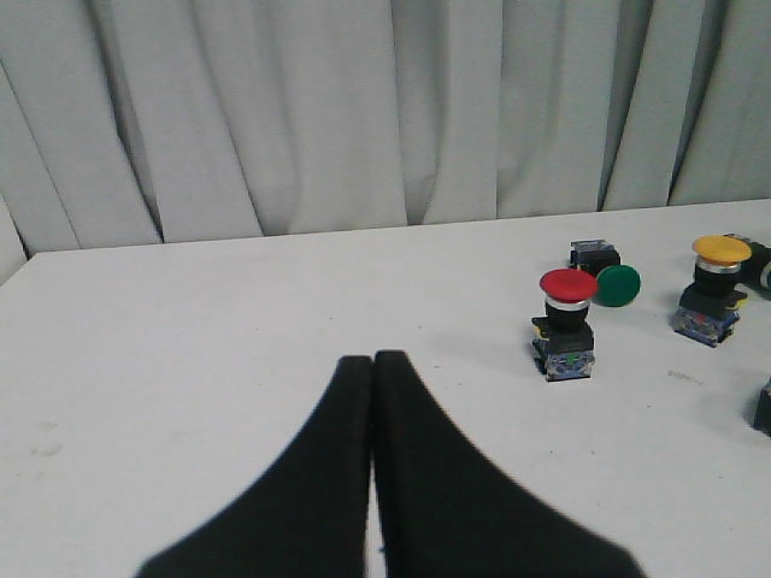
Turned a quarter turn clockwise, would the yellow-orange button at pixel 718,249 sit above the red button at pixel 569,285 in the picture?

no

In the camera image, is it false that the red button at pixel 569,285 isn't on the yellow-orange button at pixel 718,249's left?

yes

